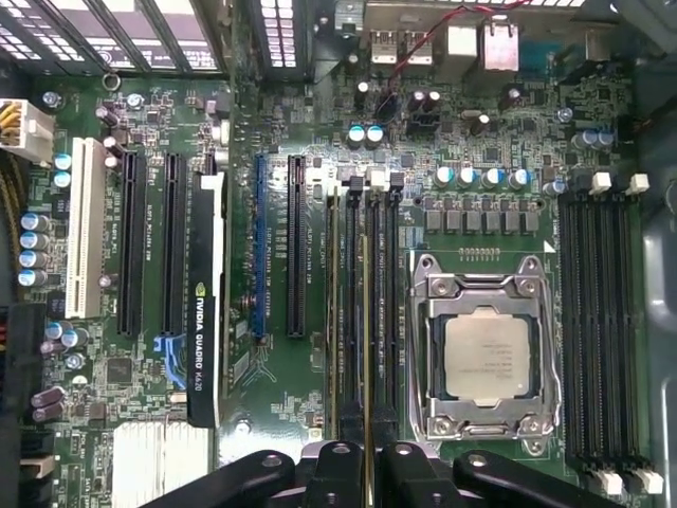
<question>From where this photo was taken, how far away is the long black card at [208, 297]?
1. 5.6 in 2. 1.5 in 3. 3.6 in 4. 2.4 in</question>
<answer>1</answer>
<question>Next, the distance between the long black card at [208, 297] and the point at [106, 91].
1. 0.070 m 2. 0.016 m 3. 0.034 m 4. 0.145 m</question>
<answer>4</answer>
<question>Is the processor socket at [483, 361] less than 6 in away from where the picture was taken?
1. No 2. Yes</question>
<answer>1</answer>
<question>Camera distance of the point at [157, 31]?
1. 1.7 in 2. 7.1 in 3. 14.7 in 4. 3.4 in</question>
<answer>2</answer>
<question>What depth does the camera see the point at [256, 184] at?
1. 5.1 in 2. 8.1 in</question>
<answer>2</answer>
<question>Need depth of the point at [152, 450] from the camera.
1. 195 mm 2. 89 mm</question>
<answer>1</answer>
